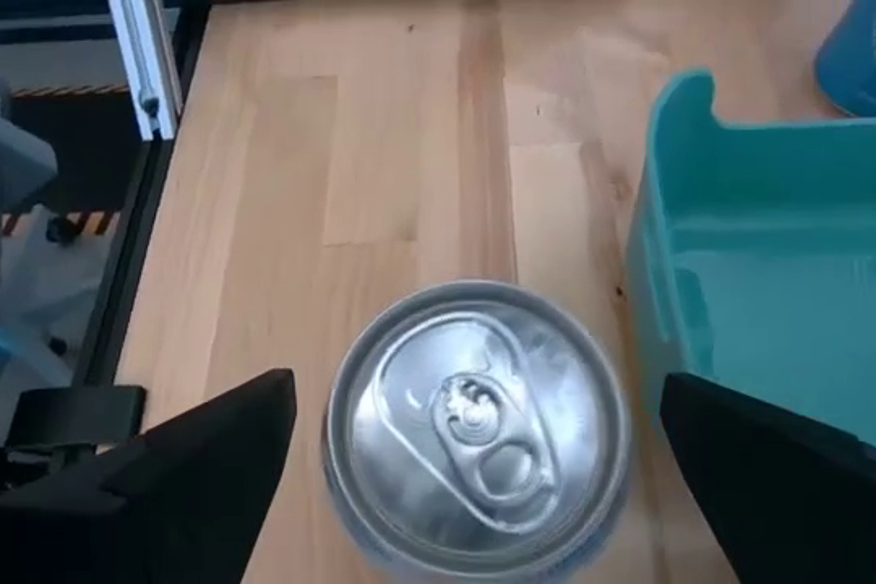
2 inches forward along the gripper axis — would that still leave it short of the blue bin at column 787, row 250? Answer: Yes.
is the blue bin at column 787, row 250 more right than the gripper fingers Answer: Yes.
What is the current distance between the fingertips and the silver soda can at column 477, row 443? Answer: Roughly 18 millimeters.
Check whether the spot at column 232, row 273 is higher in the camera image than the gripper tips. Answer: Yes.
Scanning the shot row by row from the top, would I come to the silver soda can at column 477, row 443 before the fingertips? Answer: No.
